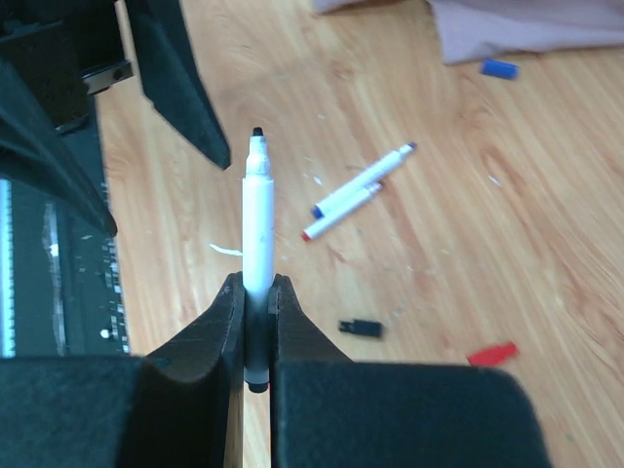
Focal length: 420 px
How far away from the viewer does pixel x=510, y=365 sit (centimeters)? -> Approximately 31.9 centimeters
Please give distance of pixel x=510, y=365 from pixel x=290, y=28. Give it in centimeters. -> Approximately 39.3 centimeters
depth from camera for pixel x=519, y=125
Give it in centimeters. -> Approximately 38.1 centimeters
